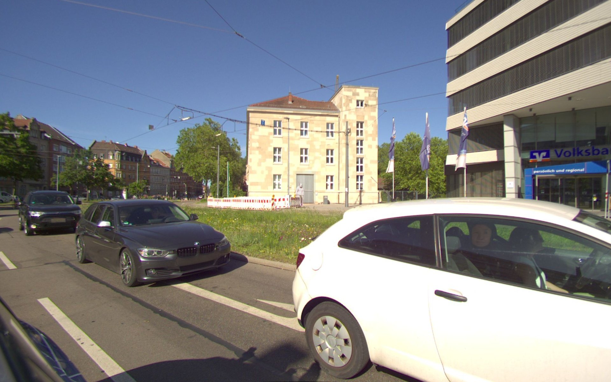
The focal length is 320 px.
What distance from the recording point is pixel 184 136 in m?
68.9

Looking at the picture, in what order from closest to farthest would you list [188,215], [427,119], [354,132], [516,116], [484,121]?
1. [188,215]
2. [427,119]
3. [516,116]
4. [484,121]
5. [354,132]

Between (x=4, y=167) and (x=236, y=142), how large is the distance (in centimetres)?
3778

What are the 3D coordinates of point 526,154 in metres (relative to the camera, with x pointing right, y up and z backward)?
(20.66, 3.11, -29.10)

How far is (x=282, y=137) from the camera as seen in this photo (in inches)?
1660

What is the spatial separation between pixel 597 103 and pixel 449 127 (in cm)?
1178

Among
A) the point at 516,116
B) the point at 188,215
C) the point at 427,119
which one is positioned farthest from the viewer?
the point at 516,116

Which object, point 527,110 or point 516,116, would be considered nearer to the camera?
point 527,110

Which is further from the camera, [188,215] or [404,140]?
[404,140]

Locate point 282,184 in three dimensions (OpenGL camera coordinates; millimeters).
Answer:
(-2414, 692, -42036)

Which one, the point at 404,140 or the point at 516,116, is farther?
the point at 404,140

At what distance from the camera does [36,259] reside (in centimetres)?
759

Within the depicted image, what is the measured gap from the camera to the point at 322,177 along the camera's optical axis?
4299 centimetres

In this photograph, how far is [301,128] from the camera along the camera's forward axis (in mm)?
44553

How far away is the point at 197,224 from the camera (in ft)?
20.0

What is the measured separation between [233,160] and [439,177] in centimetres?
4322

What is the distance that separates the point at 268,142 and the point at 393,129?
2087 cm

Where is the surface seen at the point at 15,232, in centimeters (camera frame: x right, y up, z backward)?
(-1236, -178, -1375)

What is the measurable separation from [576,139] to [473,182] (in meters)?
9.86

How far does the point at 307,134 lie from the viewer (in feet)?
141

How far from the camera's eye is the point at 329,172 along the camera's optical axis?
43.1 m

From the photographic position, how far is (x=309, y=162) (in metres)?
42.7

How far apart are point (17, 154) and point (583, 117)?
225ft
